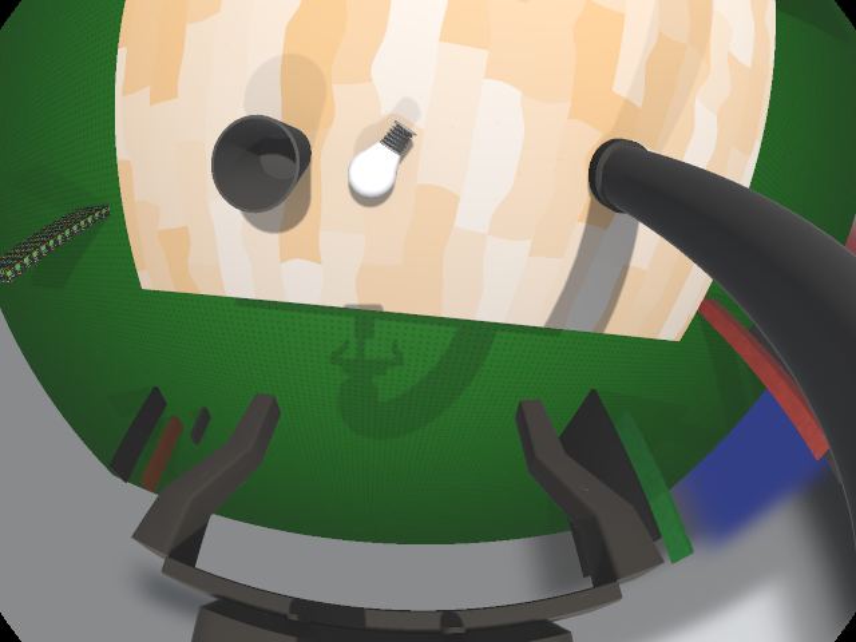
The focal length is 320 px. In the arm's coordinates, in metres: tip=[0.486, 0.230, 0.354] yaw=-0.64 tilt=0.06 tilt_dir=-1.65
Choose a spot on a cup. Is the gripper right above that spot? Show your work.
Cup: at (258, 162)
Going straight down, the gripper lands at: (405, 209)
Offset right in the image ≈ -0.158 m
Offset up in the image ≈ 0.065 m
Image right, in the arm's axes = (cos(yaw), sin(yaw)) = (cos(-0.64), sin(-0.64)) = (0.802, -0.597)
Image up, in the arm's axes = (-sin(yaw), cos(yaw)) = (0.597, 0.802)
Move = offset right * image right + offset up * image up = -0.158 * (0.802, -0.597) + 0.065 * (0.597, 0.802) = (-0.088, 0.146) m
New position = tip + move = (0.486, 0.230) + (-0.088, 0.146) = (0.398, 0.376) m
Distance to move = sqrt((-0.088)^2 + 0.146^2) = 0.170 m
Lined up (within 0.02 m)? 0.170 >= 0.02, so no
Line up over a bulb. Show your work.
Bulb: at (379, 163)
Going straight down, the gripper lands at: (405, 209)
Offset right in the image ≈ -0.023 m
Offset up in the image ≈ 0.056 m
Image right, in the arm's axes = (cos(yaw), sin(yaw)) = (cos(-0.64), sin(-0.64)) = (0.802, -0.597)
Image up, in the arm's axes = (-sin(yaw), cos(yaw)) = (0.597, 0.802)
Move = offset right * image right + offset up * image up = -0.023 * (0.802, -0.597) + 0.056 * (0.597, 0.802) = (0.015, 0.059) m
New position = tip + move = (0.486, 0.230) + (0.015, 0.059) = (0.501, 0.289) m
Distance to move = sqrt(0.015^2 + 0.059^2) = 0.061 m
Lined up already (within 0.02 m)? 0.061 >= 0.02, so no
